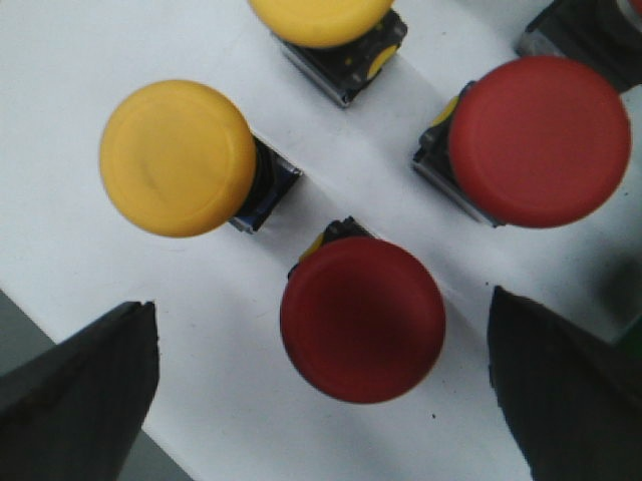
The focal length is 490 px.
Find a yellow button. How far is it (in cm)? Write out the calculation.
Position in the image: (177, 149)
Edges: (100, 158), (255, 158)
Span in the image = 255 - 100 = 155 px
Real span ≈ 3.7 cm
Depth = focal length * real span / span in the image = 490 * 3.7 / 155 = 11.7 cm
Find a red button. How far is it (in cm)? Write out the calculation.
Position in the image: (364, 316)
Edges: (363, 237), (363, 402)
Span in the image = 402 - 237 = 165 px
Real span ≈ 3.7 cm
Depth = focal length * real span / span in the image = 490 * 3.7 / 165 = 11.0 cm
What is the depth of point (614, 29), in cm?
13.0
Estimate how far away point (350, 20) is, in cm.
11.2
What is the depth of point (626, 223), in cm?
17.9
